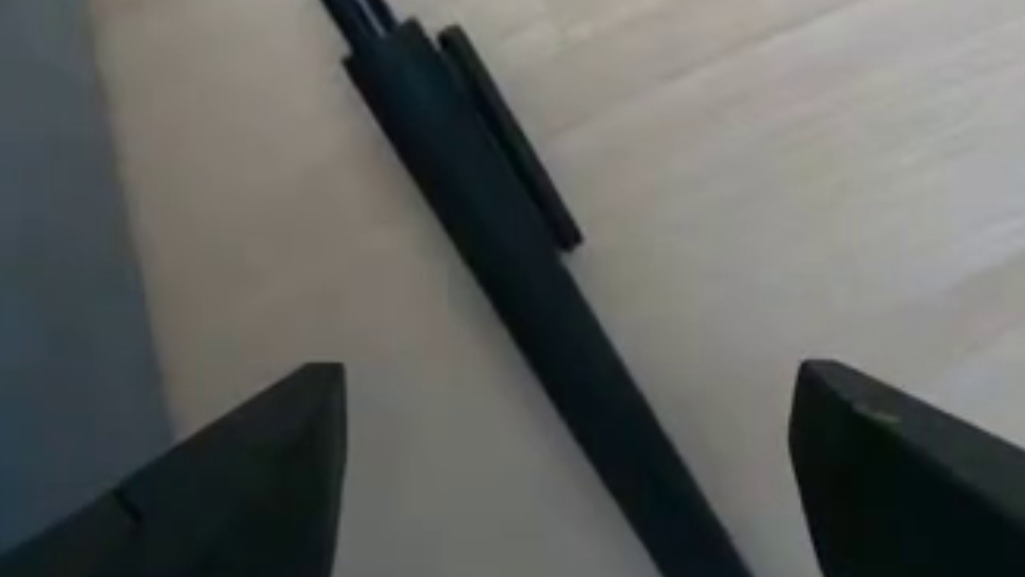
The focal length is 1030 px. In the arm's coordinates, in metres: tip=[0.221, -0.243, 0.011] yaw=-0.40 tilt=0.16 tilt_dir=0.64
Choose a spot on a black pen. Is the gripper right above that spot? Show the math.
Black pen: at (540, 316)
Going straight down, the gripper lands at: (520, 338)
Offset right in the image ~ 0.003 m
Offset up in the image ~ 0.003 m
Image right, in the arm's axes = (cos(yaw), sin(yaw)) = (cos(-0.40), sin(-0.40)) = (0.921, -0.389)
Image up, in the arm's axes = (-sin(yaw), cos(yaw)) = (0.389, 0.921)
Move = offset right * image right + offset up * image up = 0.003 * (0.921, -0.389) + 0.003 * (0.389, 0.921) = (0.004, 0.002) m
New position = tip + move = (0.221, -0.243) + (0.004, 0.002) = (0.225, -0.241) m
Length of the move = sqrt(0.004**2 + 0.002**2) = 0.004 m
Lined up (within 0.02 m)? 0.004 < 0.02, so yes
